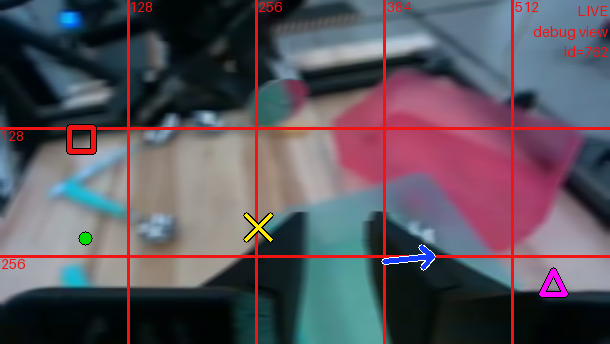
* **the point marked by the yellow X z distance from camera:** 389 millimetres
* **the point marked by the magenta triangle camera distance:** 322 millimetres
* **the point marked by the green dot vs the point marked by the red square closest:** The point marked by the green dot
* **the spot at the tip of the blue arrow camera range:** 72 millimetres
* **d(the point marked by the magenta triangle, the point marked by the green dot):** 533 millimetres
